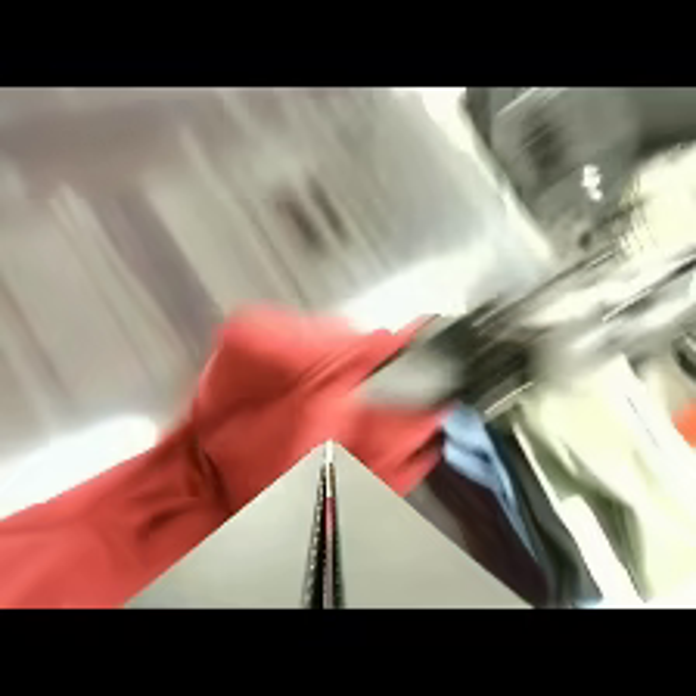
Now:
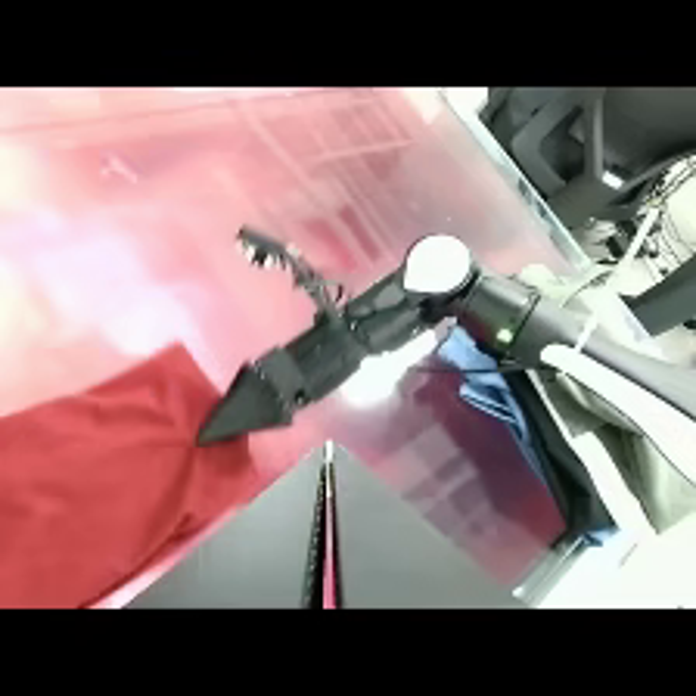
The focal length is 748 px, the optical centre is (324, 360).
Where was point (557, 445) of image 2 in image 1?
[545, 514]
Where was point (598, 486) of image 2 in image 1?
[585, 556]
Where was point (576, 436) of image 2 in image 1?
[563, 501]
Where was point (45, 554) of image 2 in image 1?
out of view
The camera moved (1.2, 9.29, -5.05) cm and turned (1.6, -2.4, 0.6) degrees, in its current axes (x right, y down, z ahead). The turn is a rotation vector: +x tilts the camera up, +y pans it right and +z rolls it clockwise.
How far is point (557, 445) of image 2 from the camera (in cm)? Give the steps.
In image 1: (545, 514)
Lens distortion: small
With the camera's turn undone = (545, 514) rotated by (-1.6, 2.4, -0.6) degrees = (583, 536)
Shift in y = 536 − 445 = 91 px
Pixels from centre = 536 − 360 = 176 px
Depth = (focal length × move down − pixels from centre × move ahead) ÷ shift = (748 × 9.29 − 176 × (-5.05)) ÷ 91 = (6948.92 − (-888.8)) ÷ 91 = 7837.72 ÷ 91 = 86.1 cm
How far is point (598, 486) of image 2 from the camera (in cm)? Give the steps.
In image 1: (585, 556)
Lens distortion: small
With the camera's turn undone = (585, 556) rotated by (-1.6, 2.4, -0.6) degrees = (625, 579)
Shift in y = 579 − 486 = 93 px
Pixels from centre = 579 − 360 = 219 px
Depth = (focal length × move down − pixels from centre × move ahead) ÷ shift = (748 × 9.29 − 219 × (-5.05)) ÷ 93 = (6948.92 − (-1105.95)) ÷ 93 = 8054.87 ÷ 93 = 86.6 cm
